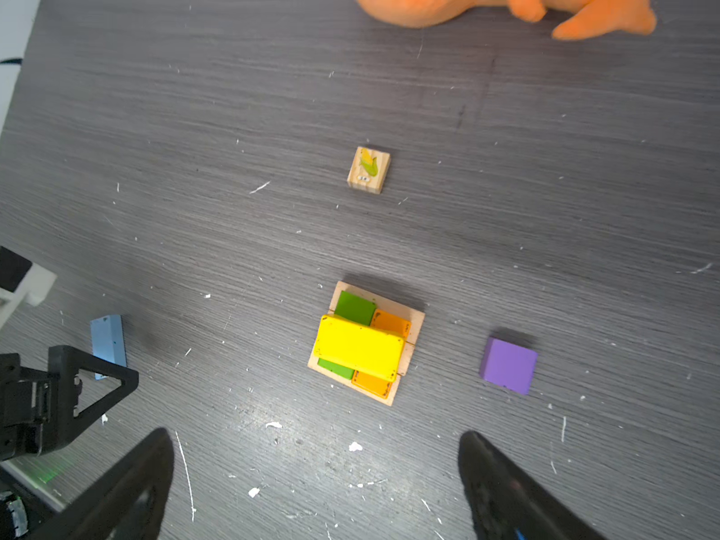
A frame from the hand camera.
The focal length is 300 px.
<question>Guess how far the light-blue brick at (109, 341) is from the lens. In centimeters, please. Round it.</question>
<answer>~29 centimetres</answer>
<question>Pixel (498, 451) or the purple cube at (507, 365), farther from camera?</question>
<answer>the purple cube at (507, 365)</answer>
<question>State how much farther from the camera pixel (384, 462) is than the yellow brick at (357, 348). In centimeters, please. Round it.</question>
<answer>~4 centimetres</answer>
<question>Say how much deeper pixel (117, 120) sits than pixel (620, 158). In centimeters, please. Round it.</question>
<answer>~7 centimetres</answer>
<question>Between the purple cube at (507, 365) and the yellow brick at (357, 348), how far is it, in centimeters? Round it.</question>
<answer>~11 centimetres</answer>
<question>Depth check: is pixel (497, 359) in front of pixel (374, 62) from the camera's point of view? Write 1 for yes and 0 for no.</question>
<answer>1</answer>
